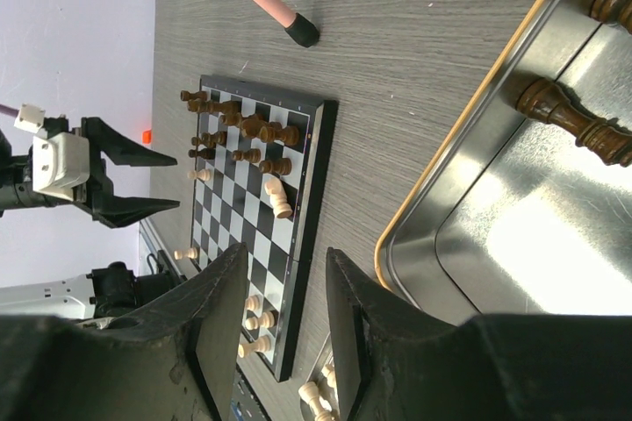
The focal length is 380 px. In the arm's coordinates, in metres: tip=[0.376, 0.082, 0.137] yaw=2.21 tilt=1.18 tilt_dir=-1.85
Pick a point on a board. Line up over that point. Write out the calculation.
Board: pixel (233, 219)
Going straight down, the gripper lands at: (462, 235)
Error right in the picture ≈ -0.284 m
Error up in the picture ≈ -0.010 m, after correcting for the viewing angle (in raw pixels, the point is above the landing spot)
Picture right, in the arm's axes = (cos(yaw), sin(yaw)) = (cos(2.21), sin(2.21)) = (-0.597, 0.803)
Picture up, in the arm's axes = (-sin(yaw), cos(yaw)) = (-0.803, -0.597)
Move = error right × picture right + error up × picture up = -0.284 × (-0.597, 0.803) + (-0.010) × (-0.803, -0.597) = (0.178, -0.222) m
Target = tip + move = (0.376, 0.082) + (0.178, -0.222) = (0.554, -0.140) m
Length of the move = √(0.178² + (-0.222)²) = 0.285 m
Already lined up (within 0.02 m)? 0.285 ≥ 0.02, so no
